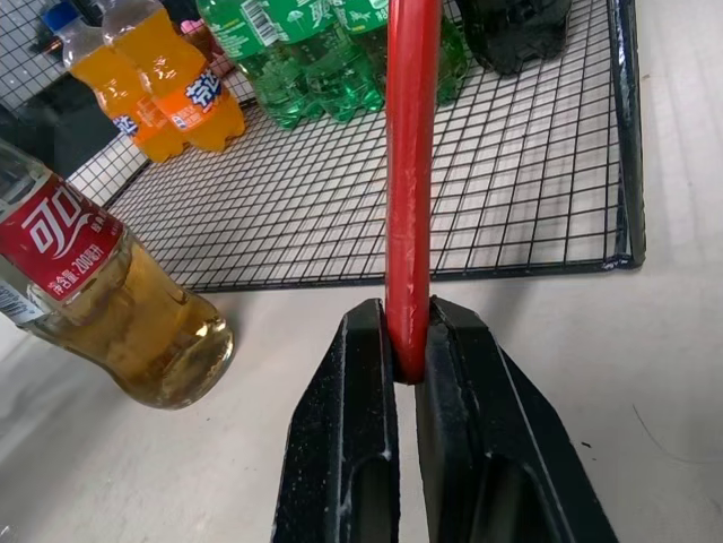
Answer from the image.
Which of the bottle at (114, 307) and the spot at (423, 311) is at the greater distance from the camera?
That would be the bottle at (114, 307).

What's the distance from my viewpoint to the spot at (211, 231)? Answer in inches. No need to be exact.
12 inches.

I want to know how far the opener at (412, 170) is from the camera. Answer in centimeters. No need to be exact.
The depth is 8 centimeters.

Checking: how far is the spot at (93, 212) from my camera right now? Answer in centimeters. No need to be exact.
18 centimeters, roughly.

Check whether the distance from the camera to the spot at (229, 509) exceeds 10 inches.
No

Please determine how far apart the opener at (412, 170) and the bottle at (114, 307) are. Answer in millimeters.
Straight line: 154 millimeters.

